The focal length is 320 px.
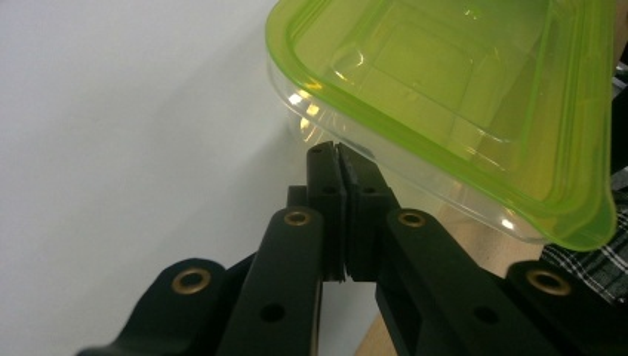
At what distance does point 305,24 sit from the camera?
164 millimetres

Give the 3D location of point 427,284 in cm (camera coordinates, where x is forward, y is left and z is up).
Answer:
(5.7, -2.0, -1.9)

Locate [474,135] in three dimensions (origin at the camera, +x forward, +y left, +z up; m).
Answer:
(0.164, -0.082, 0.022)

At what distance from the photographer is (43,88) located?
5.01 inches

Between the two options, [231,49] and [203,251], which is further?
[231,49]

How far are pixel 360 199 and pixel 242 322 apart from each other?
4.3 cm

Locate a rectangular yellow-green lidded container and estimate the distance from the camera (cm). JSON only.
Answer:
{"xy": [458, 89], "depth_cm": 17.4}

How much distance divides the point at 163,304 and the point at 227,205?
71 millimetres

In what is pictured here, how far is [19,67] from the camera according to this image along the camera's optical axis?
12.9cm

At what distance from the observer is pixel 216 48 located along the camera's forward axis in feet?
0.50

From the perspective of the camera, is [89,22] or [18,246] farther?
[89,22]

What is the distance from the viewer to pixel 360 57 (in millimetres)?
169

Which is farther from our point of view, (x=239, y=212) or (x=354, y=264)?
(x=239, y=212)

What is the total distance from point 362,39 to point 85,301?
16.7 cm

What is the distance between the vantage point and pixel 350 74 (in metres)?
0.16

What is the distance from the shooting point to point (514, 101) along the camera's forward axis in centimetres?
18.0

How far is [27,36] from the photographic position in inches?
5.30

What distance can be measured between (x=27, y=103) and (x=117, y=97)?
31 millimetres
